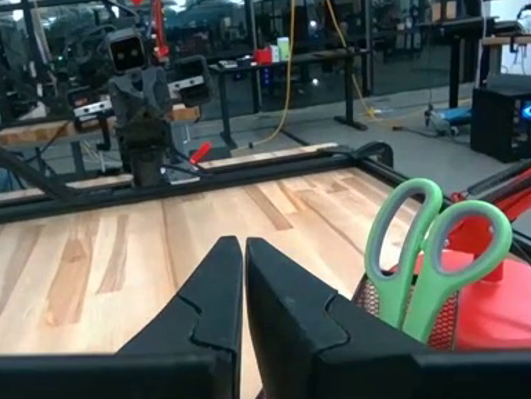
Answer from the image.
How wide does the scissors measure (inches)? 3.1
